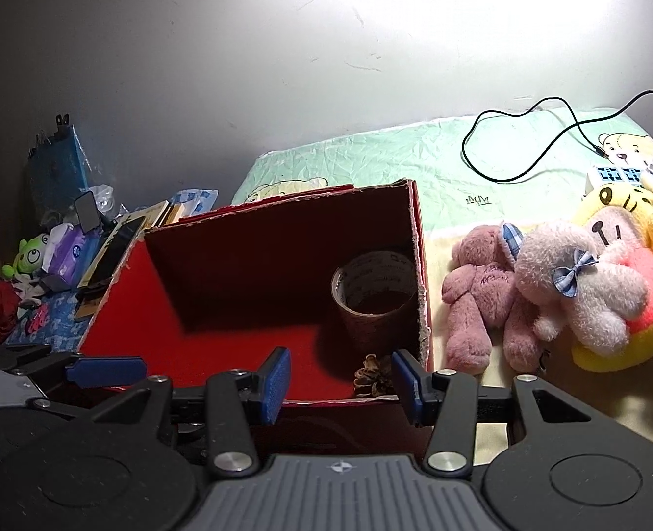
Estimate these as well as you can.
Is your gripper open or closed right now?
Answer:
My gripper is open, with its fingers spread apart.
depth of the pine cone at pixel column 372, row 378
Answer:
27.8 centimetres
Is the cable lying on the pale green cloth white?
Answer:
No, the cable is black.
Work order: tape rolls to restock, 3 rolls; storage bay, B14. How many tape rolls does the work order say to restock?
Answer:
The work order says to restock 3 rolls.
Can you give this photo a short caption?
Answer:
Open red box beside plush toys
